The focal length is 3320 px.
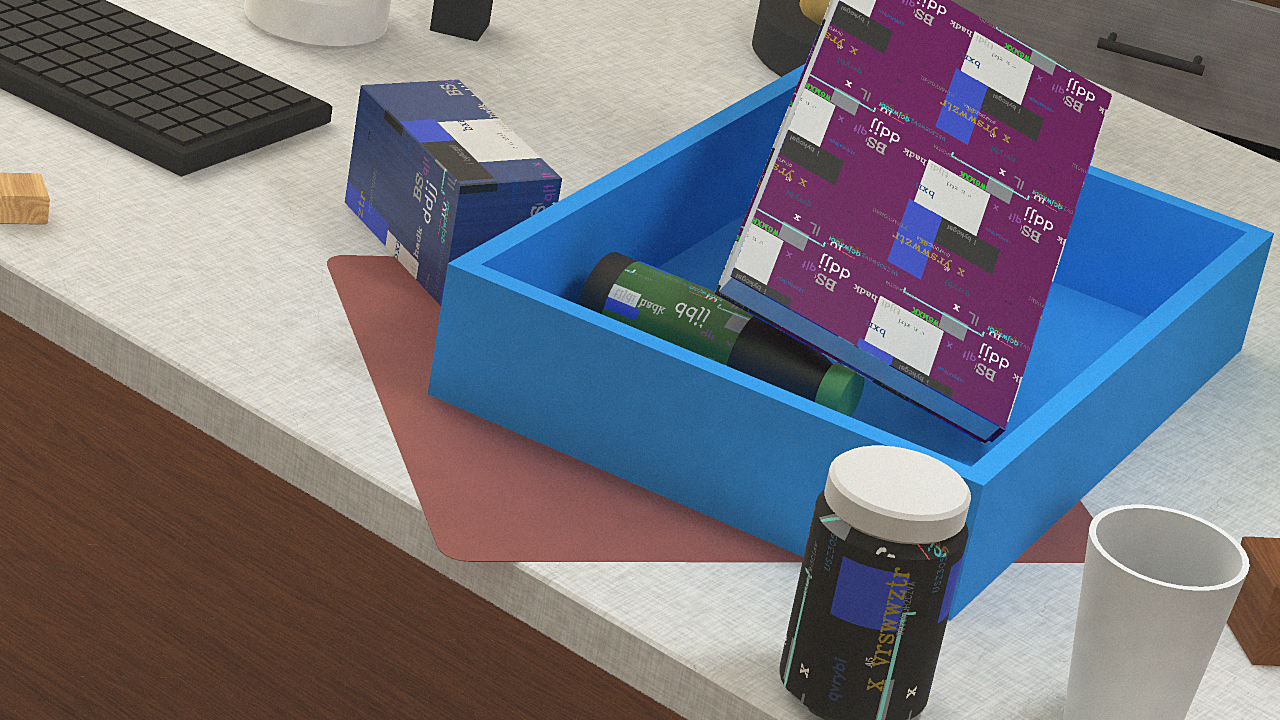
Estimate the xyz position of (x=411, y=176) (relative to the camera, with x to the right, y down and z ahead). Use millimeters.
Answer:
(-124, -99, 1799)

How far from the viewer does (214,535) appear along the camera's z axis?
3009mm

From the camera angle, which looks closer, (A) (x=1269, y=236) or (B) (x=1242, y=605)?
(B) (x=1242, y=605)

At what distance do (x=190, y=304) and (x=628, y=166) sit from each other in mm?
250

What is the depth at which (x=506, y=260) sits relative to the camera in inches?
66.52

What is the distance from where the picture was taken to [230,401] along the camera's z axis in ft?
5.446

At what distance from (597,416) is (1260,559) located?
0.330m

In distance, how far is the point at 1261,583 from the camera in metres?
1.585

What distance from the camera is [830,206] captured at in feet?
5.636

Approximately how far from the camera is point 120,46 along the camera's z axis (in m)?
1.980

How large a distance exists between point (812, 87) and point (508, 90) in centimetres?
35.8

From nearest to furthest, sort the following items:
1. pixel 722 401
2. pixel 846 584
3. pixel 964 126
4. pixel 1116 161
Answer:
pixel 846 584, pixel 722 401, pixel 964 126, pixel 1116 161

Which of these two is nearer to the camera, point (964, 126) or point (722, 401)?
point (722, 401)

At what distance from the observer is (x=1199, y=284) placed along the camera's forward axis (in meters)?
1.790

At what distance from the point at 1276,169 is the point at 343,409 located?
2.500 ft

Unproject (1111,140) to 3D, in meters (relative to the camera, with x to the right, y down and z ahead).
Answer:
(0.306, -0.143, 2.154)

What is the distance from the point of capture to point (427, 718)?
280.6cm
